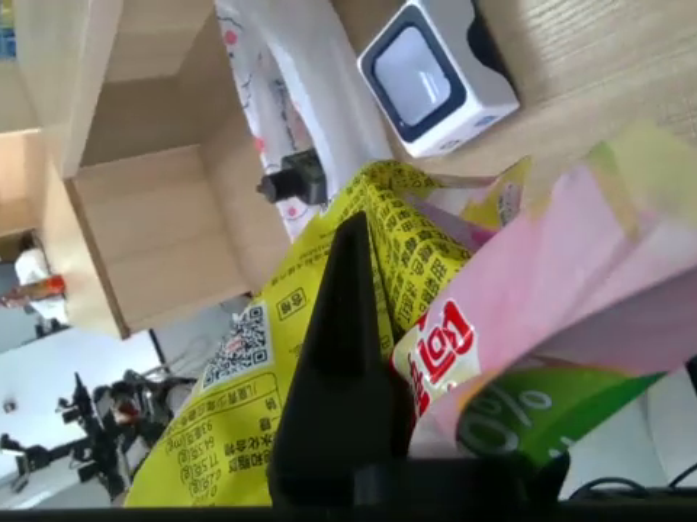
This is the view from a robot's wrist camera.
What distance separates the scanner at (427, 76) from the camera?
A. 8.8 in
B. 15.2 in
B
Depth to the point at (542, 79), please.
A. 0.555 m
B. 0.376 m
B
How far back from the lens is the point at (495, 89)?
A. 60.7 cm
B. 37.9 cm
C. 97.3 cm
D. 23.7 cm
B
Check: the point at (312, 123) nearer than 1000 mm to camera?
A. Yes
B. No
A
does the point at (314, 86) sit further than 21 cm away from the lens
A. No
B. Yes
B
